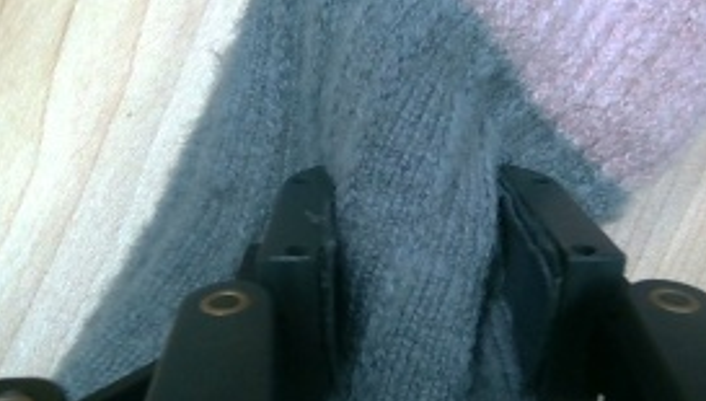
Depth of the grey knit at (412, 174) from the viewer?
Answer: ~9.2 cm
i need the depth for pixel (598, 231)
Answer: ~7.9 cm
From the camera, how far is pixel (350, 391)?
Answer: ~8.5 cm
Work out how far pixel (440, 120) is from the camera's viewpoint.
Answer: ~9.6 cm
